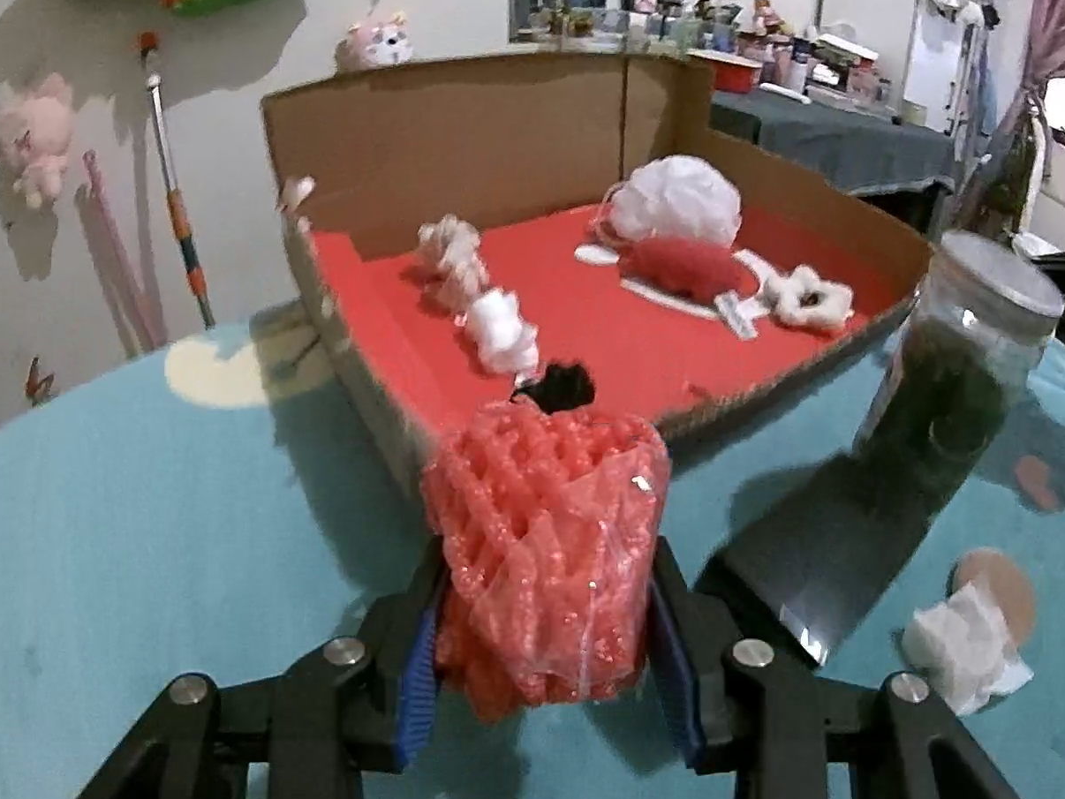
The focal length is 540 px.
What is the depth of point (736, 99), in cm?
88.7
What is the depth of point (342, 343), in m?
0.194
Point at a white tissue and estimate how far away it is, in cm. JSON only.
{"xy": [956, 636], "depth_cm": 15.1}
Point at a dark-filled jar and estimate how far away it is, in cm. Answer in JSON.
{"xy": [952, 366], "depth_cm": 15.0}
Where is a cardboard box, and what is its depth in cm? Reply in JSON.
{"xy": [456, 146], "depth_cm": 34.3}
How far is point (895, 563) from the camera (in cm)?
12.1
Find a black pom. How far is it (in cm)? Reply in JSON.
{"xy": [560, 388], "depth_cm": 21.5}
